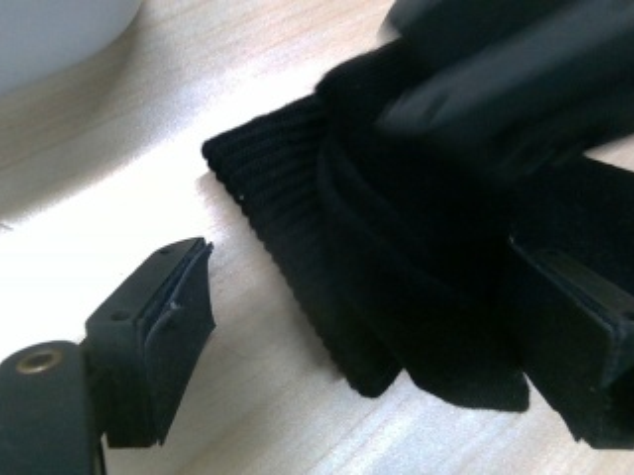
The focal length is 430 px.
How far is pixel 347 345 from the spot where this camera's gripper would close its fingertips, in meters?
0.02

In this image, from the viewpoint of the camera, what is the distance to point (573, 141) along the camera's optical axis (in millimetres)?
60

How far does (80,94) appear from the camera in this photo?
0.11 m

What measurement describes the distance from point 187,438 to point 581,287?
3.59 inches

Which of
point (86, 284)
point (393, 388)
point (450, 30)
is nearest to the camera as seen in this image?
point (450, 30)

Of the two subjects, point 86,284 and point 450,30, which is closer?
point 450,30

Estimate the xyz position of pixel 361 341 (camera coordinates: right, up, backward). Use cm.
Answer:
(1.0, -2.4, -9.9)

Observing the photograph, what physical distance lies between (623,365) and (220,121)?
10.4 cm

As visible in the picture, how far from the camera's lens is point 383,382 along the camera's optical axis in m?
0.10

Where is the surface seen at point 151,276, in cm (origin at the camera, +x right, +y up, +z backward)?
(-2.9, -0.7, -7.5)

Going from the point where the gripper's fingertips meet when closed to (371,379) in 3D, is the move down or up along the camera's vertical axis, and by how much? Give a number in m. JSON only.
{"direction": "down", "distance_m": 0.025}

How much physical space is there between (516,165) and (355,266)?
3.9 cm

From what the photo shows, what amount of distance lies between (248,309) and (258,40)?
0.257 feet

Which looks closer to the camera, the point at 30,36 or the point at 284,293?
the point at 30,36

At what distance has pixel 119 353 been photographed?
0.200 feet

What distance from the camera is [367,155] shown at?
0.301ft

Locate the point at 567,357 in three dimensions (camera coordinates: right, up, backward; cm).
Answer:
(4.0, -1.9, -6.9)

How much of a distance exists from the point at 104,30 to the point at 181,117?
2.6cm

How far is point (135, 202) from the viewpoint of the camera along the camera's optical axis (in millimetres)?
108

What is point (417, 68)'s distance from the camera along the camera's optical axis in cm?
8.3

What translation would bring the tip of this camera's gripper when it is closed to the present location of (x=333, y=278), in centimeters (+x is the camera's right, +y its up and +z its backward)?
(-0.4, -0.2, 1.7)

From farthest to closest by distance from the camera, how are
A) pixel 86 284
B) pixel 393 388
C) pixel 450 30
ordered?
1. pixel 393 388
2. pixel 86 284
3. pixel 450 30

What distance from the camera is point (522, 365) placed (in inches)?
3.22

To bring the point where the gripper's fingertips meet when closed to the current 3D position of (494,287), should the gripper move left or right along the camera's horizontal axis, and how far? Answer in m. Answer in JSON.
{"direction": "right", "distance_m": 0.029}

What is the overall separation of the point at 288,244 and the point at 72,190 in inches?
2.18

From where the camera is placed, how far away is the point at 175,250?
0.09 metres

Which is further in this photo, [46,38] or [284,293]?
[284,293]
